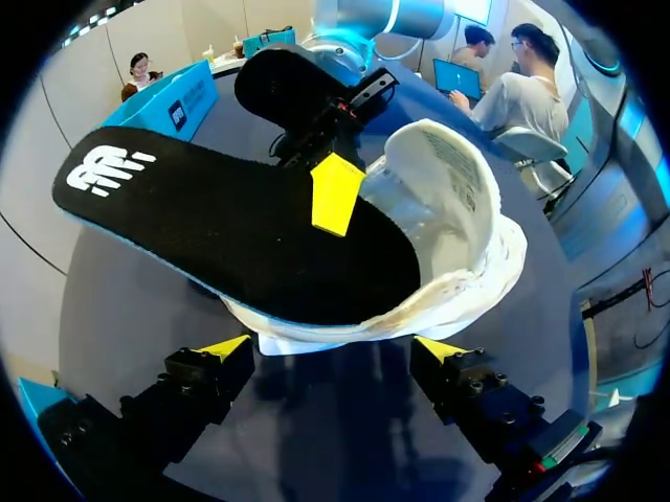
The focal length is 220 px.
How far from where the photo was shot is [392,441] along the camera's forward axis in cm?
13.8

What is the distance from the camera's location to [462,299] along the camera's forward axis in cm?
14.5

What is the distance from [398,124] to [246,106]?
1.006 feet

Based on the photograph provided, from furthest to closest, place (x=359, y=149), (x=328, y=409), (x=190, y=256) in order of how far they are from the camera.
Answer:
(x=359, y=149)
(x=328, y=409)
(x=190, y=256)

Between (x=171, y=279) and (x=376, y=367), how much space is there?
0.782ft

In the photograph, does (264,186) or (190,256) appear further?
(264,186)

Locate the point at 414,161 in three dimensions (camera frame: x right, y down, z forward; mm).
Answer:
(45, -53, 111)

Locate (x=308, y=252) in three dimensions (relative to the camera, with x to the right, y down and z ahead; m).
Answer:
(-0.011, -0.002, 0.102)

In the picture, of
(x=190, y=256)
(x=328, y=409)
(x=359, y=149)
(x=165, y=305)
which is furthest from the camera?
(x=359, y=149)

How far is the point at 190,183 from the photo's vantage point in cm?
7.8

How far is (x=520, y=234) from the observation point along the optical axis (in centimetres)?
15.8

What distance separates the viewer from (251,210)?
9.2 centimetres

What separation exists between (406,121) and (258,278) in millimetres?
415

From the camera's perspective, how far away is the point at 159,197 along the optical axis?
0.222ft

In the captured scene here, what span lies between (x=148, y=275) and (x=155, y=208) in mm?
222

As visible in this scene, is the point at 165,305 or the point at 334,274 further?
the point at 165,305

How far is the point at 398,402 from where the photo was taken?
0.157m

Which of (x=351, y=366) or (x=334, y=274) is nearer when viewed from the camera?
(x=334, y=274)

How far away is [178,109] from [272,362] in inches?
17.88

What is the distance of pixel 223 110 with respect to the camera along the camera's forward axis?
398 mm

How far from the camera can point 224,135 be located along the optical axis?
337 mm

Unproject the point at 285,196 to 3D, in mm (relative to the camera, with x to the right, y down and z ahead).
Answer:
(-23, -29, 104)

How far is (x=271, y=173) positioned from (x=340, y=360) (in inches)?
6.09
